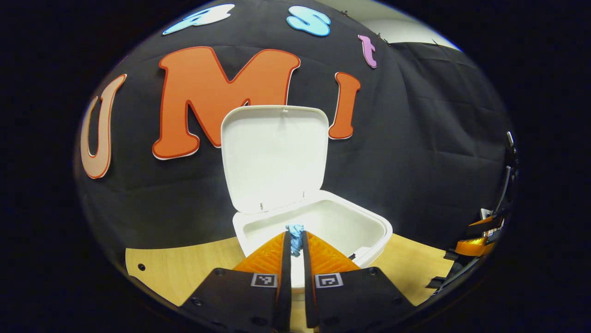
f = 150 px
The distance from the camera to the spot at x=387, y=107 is 57 centimeters.
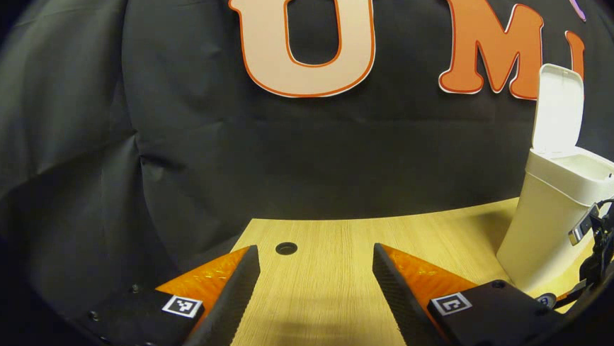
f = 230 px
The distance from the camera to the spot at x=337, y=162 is 53 centimeters.
